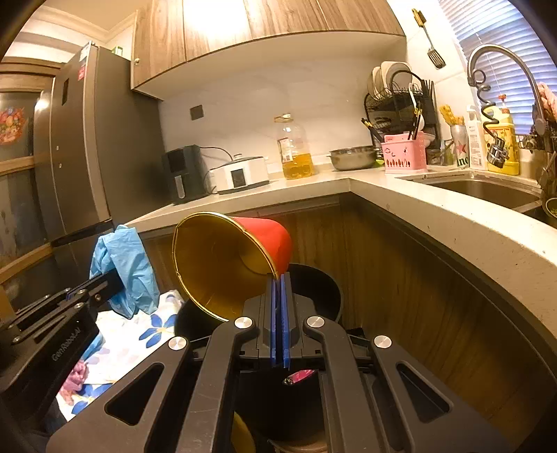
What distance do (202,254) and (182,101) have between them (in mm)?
1440

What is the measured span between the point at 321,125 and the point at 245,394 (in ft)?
4.27

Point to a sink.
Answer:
(487,188)

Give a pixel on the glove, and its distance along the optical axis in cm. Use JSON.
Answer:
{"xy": [122, 268], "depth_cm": 12.5}

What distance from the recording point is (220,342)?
0.221 feet

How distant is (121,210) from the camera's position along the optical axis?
2.660 ft

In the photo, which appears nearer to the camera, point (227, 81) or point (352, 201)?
point (352, 201)

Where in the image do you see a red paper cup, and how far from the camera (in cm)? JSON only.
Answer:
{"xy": [226, 265], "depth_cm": 16.2}

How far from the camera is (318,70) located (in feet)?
3.47

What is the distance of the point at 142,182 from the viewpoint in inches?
38.70

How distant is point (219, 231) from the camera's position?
6.08 inches

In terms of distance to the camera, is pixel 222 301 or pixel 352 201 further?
pixel 352 201

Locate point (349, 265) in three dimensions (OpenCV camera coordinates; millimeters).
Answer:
(280, 146, 797)

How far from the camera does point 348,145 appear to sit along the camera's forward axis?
3.900 feet

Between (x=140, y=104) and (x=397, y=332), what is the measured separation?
5.223 ft

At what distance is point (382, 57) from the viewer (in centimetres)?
95.3

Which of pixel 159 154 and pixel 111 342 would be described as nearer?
pixel 111 342

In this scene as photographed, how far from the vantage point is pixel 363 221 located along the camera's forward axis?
0.69 m

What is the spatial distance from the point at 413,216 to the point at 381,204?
141 mm

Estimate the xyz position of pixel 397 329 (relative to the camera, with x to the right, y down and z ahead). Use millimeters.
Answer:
(313, 264, 453)
